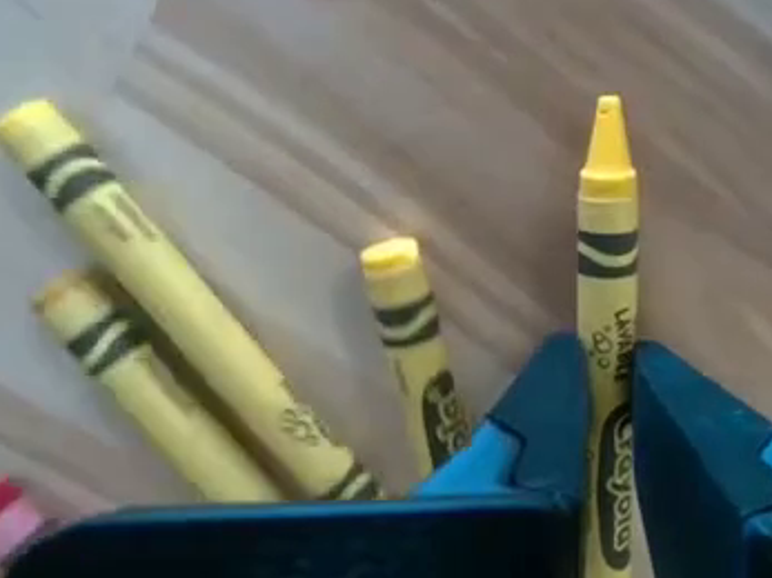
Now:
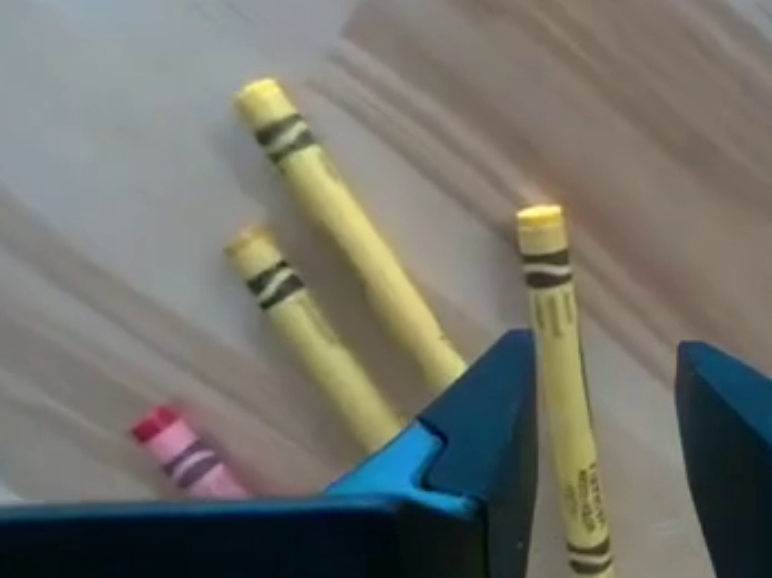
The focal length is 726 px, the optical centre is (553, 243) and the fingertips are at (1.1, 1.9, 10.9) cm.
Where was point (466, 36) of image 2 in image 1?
[309, 17]
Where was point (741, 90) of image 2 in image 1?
[677, 73]
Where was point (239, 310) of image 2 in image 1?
[66, 375]
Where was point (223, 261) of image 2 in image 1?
[34, 320]
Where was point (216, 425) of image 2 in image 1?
[60, 509]
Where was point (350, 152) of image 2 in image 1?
[166, 178]
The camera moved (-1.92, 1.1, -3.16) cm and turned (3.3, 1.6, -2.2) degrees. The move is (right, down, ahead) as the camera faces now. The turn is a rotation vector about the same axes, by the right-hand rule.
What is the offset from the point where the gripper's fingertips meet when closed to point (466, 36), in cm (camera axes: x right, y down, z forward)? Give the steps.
Match in image 1: (309, 17)
Lens distortion: small
Without the rotation = (309, 17) rotated by (-3.3, -1.6, 2.2) degrees = (298, 51)
Disparity in x = 298 − 466 = -168 px
Pixels from centre = 298 − 553 = -255 px
Depth = (focal length × move right − pixels from centre × move ahead) / disparity = (726 × (-1.92) − (-255) × (-3.16)) / (-168) = (-1393.92 − 805.8) / (-168) = -2199.72 / (-168) = 13.1 cm
Right of the camera = (x − centre x) × depth / focal length = (466 − 553) × 13.1 / 726 = -1.6 cm
Down from the camera = (y − centre y) × depth / focal length = (36 − 243) × 13.1 / 726 = -3.7 cm
Offset = (right, down, depth) − fingertips = (-1.6, -3.7, 13.1) − (1.1, 1.9, 10.9) = (-2.7, -5.6, 2.2) cm
Is that point where the fingertips would close? no
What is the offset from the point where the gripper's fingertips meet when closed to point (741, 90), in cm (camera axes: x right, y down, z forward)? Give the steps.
Match in image 1: (677, 73)
Lens distortion: small
Without the rotation = (677, 73) rotated by (-3.3, -1.6, 2.2) degrees = (660, 122)
Disparity in x = 660 − 741 = -81 px
Pixels from centre = 660 − 553 = 107 px
Depth = (focal length × move right − pixels from centre × move ahead) / disparity = (726 × (-1.92) − 107 × (-3.16)) / (-81) = (-1393.92 − (-338.12)) / (-81) = -1055.8 / (-81) = 13.0 cm
Right of the camera = (x − centre x) × depth / focal length = (741 − 553) × 13.0 / 726 = 3.4 cm
Down from the camera = (y − centre y) × depth / focal length = (90 − 243) × 13.0 / 726 = -2.7 cm
Offset = (right, down, depth) − fingertips = (3.4, -2.7, 13.0) − (1.1, 1.9, 10.9) = (2.3, -4.6, 2.1) cm
Is that point where the fingertips would close? no
